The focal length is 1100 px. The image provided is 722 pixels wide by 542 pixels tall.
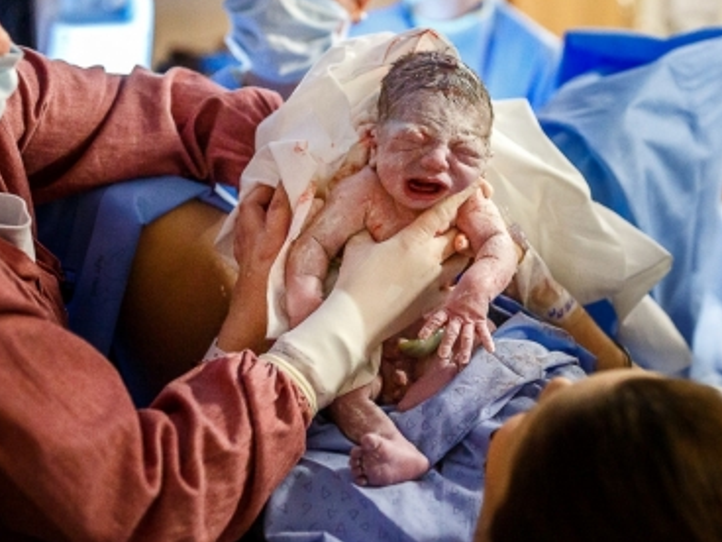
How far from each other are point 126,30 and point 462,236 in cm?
121

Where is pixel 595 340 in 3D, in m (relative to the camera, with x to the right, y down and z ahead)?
(0.29, 0.09, 1.34)

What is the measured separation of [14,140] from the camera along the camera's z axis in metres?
1.27

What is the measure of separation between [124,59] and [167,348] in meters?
0.87

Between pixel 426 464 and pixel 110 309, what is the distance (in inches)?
17.4

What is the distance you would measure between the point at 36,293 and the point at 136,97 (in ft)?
1.33

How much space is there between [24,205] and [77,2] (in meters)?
1.21

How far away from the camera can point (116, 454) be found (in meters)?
0.91

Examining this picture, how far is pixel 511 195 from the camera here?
1329mm

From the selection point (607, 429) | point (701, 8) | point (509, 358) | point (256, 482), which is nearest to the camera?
point (607, 429)

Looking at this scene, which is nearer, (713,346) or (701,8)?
(713,346)

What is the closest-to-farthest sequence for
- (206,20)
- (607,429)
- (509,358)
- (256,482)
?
1. (607,429)
2. (256,482)
3. (509,358)
4. (206,20)

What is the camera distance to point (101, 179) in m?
1.39

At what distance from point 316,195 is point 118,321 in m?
0.30

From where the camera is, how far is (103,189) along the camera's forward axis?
4.56 ft

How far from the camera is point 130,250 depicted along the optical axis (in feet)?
4.36

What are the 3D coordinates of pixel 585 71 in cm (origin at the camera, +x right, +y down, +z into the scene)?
(39, -34, 186)

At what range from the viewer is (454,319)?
44.6 inches

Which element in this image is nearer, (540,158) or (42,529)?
(42,529)

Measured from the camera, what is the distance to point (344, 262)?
1.21 meters

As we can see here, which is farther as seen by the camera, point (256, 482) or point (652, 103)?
point (652, 103)

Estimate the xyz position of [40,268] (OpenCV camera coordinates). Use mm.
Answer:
(-346, -4, 1206)

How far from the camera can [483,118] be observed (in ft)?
3.88
